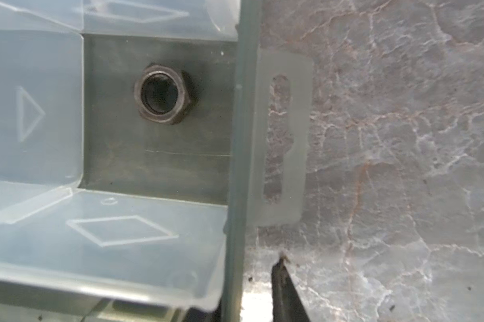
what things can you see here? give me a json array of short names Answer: ["clear plastic bin", "metal nut", "marbled surface", "dark gripper tips"]
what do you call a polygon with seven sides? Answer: a heptagon
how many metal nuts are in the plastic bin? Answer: there's just one nut in the bin.
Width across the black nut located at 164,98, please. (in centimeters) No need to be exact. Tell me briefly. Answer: Roughly 2 cm.
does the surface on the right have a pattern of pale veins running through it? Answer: yes, it has a marbled look with pale veins all over it.
